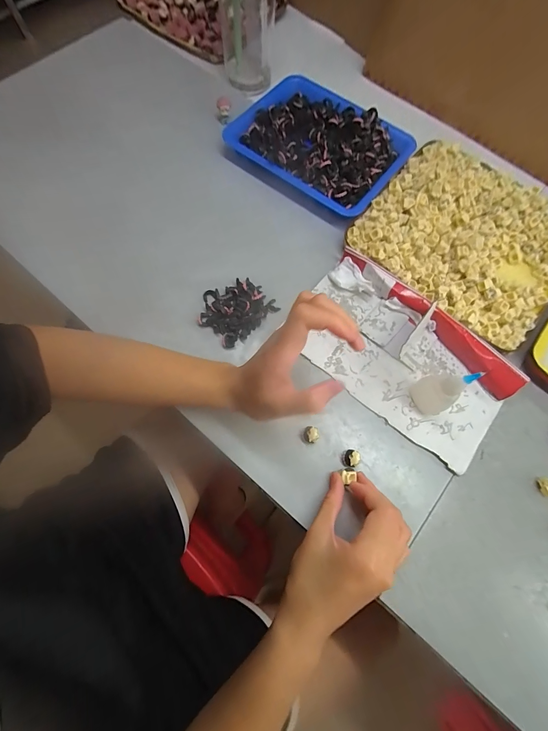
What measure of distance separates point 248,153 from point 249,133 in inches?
1.65

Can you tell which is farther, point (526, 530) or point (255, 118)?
point (255, 118)

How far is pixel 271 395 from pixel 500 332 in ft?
0.910

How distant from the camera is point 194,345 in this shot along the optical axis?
354mm

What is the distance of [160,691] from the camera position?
12.43 inches

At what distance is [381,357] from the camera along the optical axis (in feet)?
1.149

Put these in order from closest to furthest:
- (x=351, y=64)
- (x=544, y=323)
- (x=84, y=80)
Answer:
(x=544, y=323), (x=84, y=80), (x=351, y=64)

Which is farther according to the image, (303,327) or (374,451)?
(374,451)

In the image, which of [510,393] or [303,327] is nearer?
[303,327]

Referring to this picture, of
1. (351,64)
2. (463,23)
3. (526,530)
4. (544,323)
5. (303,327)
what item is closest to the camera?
(303,327)

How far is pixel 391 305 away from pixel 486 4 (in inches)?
14.93

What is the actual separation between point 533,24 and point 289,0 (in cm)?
39.6

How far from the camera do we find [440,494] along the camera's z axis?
30.8 centimetres

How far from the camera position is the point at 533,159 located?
44.2cm

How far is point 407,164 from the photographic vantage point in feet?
1.349

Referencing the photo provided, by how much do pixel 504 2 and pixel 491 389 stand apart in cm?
44.9

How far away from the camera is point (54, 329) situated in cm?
31.1

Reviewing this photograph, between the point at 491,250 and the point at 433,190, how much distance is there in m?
0.102

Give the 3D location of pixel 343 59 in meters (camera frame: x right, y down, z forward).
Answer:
(0.120, -0.526, 0.544)

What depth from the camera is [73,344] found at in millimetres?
306

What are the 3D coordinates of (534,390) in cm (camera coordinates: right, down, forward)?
(28.1, 2.7, 34.0)

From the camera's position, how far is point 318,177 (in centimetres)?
40.3

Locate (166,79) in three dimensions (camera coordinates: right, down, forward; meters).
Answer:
(-0.166, -0.440, 0.487)
